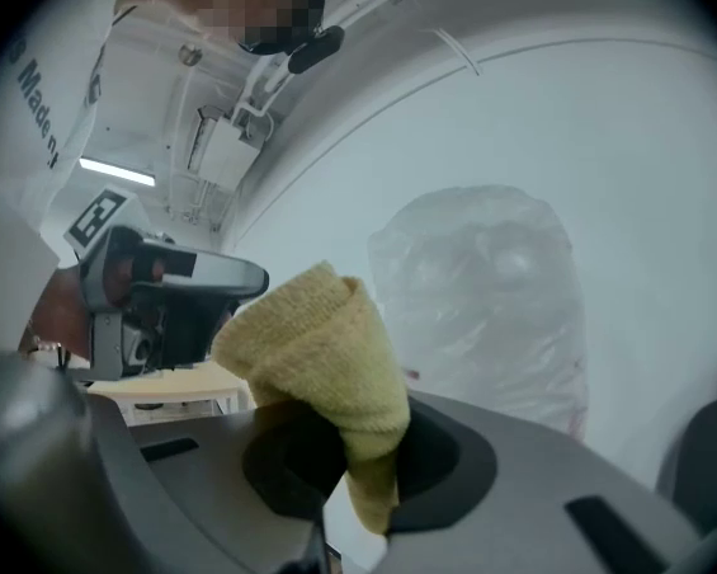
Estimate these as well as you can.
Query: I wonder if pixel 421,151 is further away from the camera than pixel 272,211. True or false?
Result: false
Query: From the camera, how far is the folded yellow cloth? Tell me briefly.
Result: Roughly 6.9 cm.
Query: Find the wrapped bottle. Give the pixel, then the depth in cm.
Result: No wrapped bottle in view, so I can't say.
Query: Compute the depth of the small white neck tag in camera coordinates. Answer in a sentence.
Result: I can't see the small white neck tag here.
